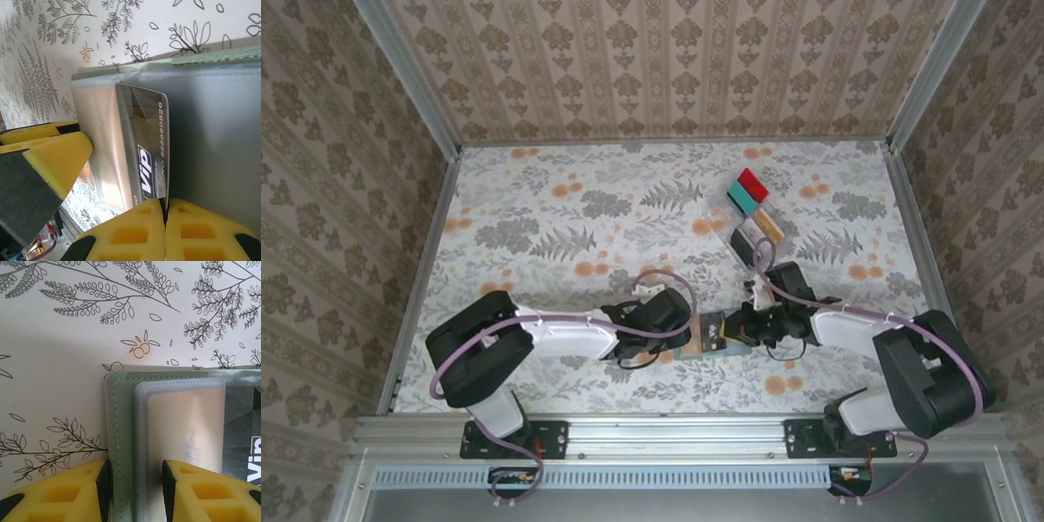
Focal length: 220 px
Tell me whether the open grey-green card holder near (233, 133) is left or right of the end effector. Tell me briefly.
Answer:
Right for the open grey-green card holder near (233, 133).
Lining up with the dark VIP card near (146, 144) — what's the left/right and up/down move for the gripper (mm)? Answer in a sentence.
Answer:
Move the gripper 8 mm to the left and 21 mm up.
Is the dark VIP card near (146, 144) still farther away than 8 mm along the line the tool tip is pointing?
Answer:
yes
